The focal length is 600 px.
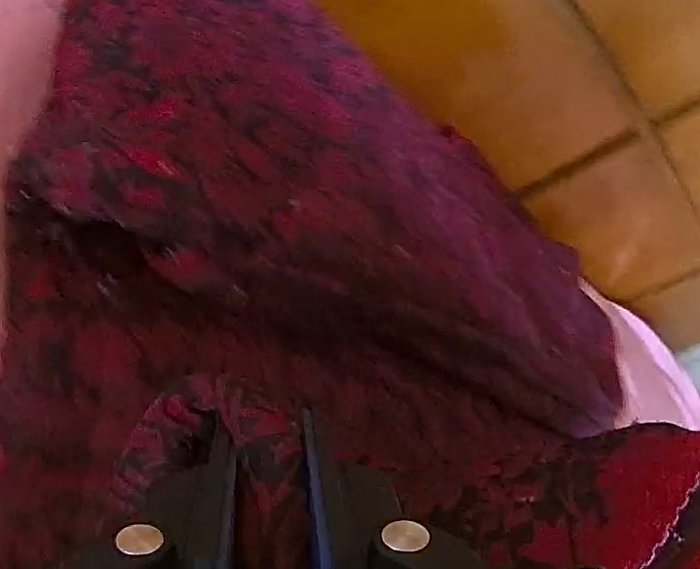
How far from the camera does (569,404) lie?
31.5 cm

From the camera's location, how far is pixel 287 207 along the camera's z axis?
0.189m

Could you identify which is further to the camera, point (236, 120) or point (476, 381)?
point (476, 381)

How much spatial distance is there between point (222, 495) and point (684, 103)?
2.093 ft

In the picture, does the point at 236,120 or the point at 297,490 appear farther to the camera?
the point at 236,120

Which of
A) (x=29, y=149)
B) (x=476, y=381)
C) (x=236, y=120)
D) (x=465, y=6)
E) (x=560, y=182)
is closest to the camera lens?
(x=29, y=149)

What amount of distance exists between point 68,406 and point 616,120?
0.588 meters

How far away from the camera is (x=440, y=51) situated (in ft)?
1.542

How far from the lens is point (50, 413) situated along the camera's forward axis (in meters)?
0.128

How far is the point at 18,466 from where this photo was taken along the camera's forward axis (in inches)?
4.56

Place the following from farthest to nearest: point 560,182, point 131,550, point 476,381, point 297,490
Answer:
point 560,182
point 476,381
point 297,490
point 131,550

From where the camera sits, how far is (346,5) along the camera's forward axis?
1.385ft

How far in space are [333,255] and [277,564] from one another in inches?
4.51

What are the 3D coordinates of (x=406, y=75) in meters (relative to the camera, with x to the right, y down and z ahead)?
(0.051, -0.177, 0.491)

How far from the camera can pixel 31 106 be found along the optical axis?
0.183 meters

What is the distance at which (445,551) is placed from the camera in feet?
0.246

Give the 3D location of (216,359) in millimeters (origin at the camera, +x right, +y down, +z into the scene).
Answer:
(-39, 22, 174)

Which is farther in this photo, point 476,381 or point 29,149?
point 476,381

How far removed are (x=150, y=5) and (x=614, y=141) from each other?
0.545 meters

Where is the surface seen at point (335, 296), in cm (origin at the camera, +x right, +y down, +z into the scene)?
(-0.5, 0.4, 20.2)

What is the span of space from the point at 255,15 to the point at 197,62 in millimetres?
43

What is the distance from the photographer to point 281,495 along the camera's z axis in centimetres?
10.2

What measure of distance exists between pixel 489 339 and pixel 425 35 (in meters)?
0.299
